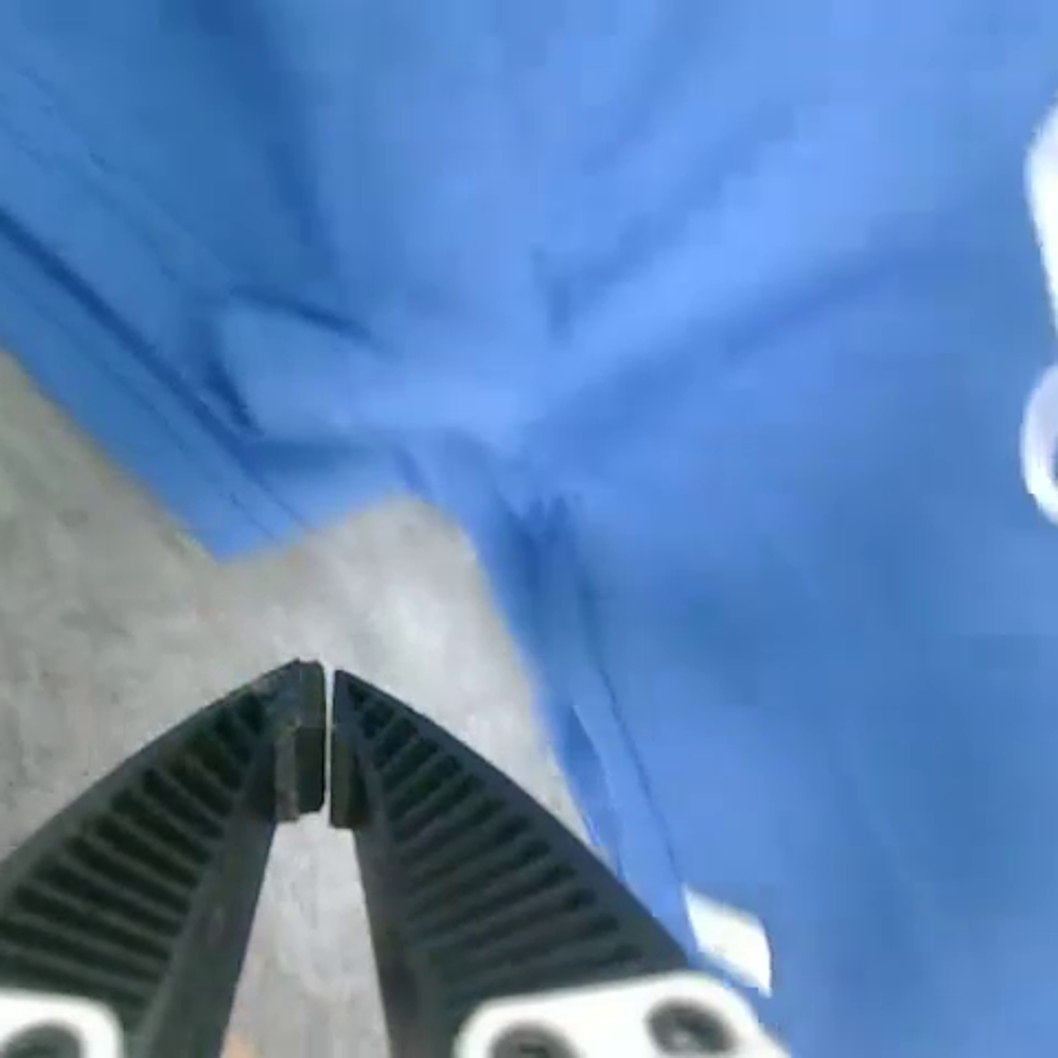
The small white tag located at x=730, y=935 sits 239 millimetres from the camera.
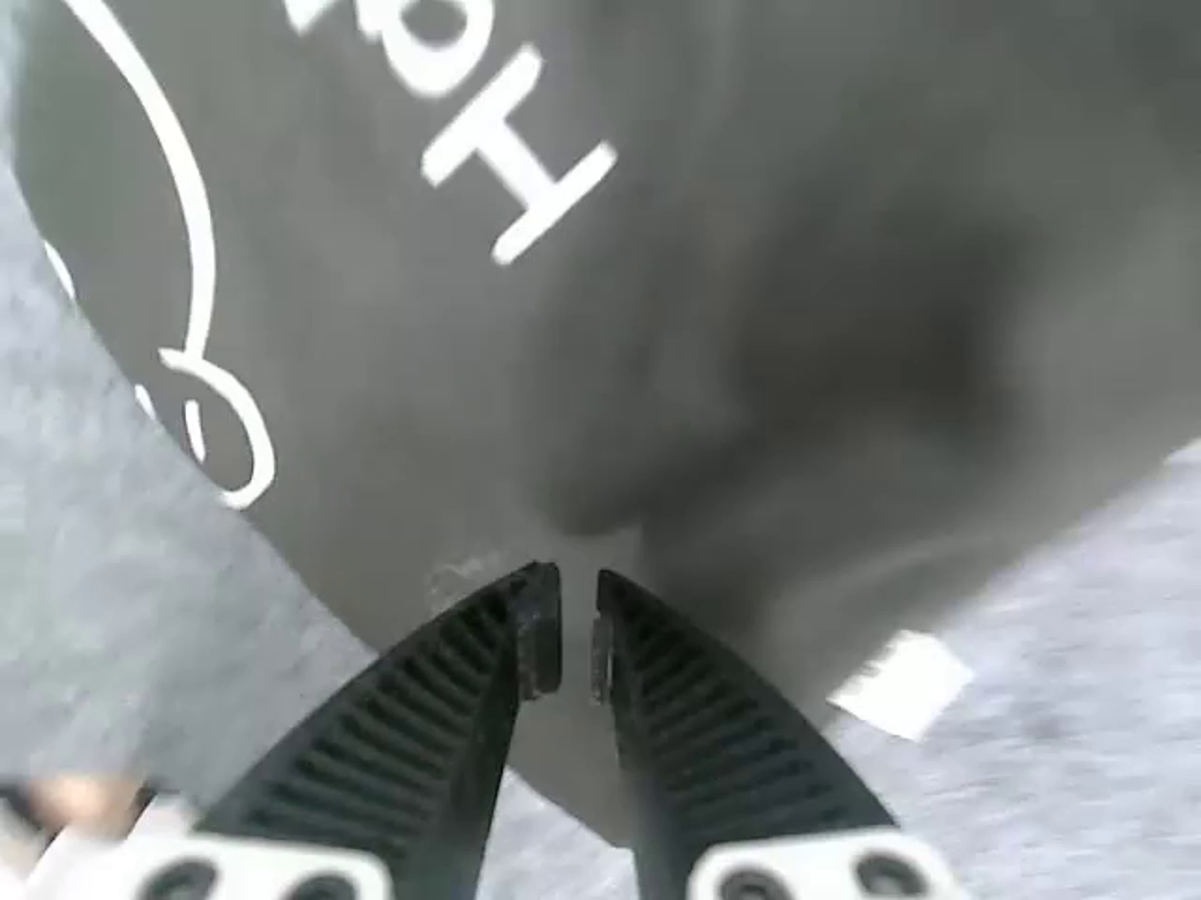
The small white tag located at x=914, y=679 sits 247 millimetres from the camera.
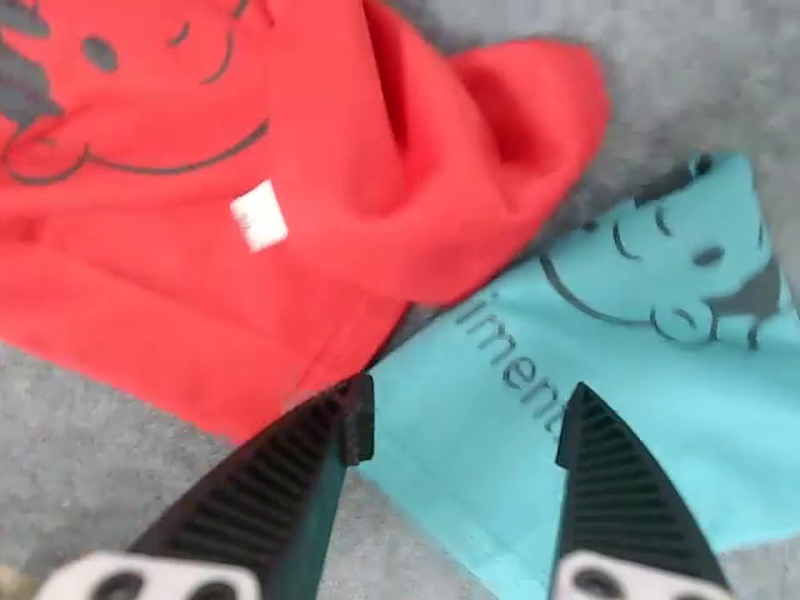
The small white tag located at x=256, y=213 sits 196 millimetres from the camera.
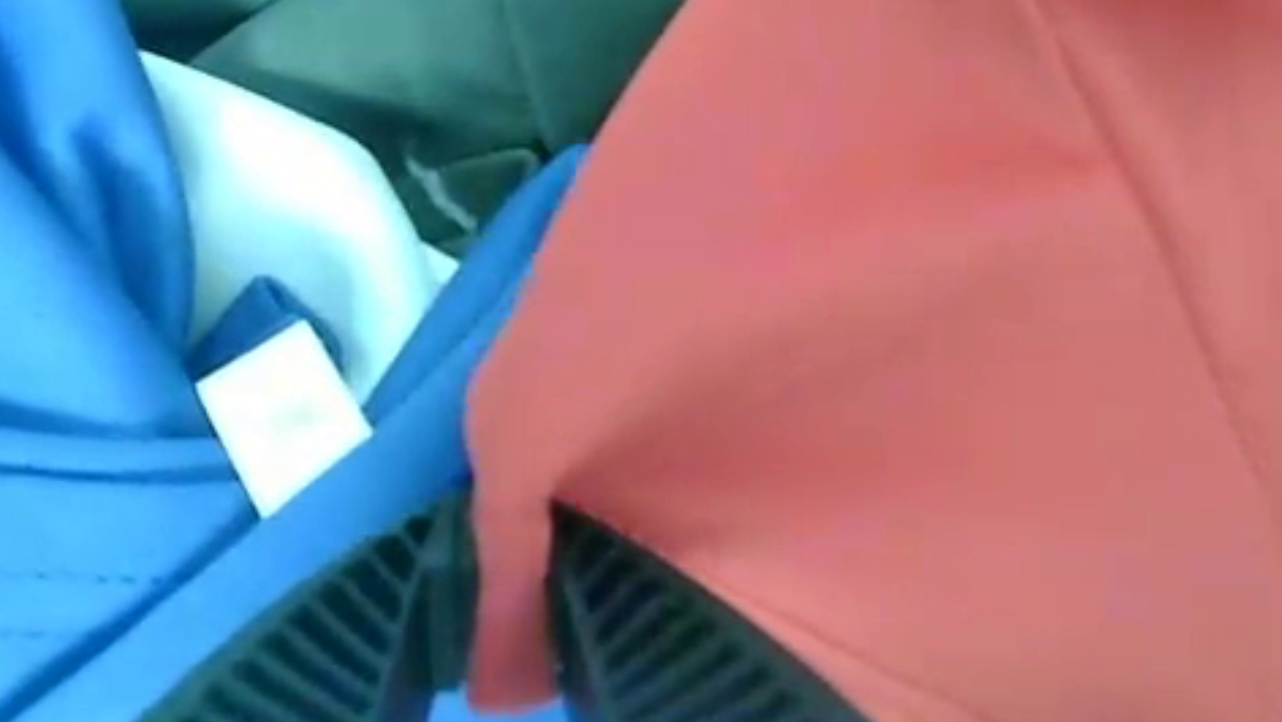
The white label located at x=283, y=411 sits 129 millimetres from the camera.
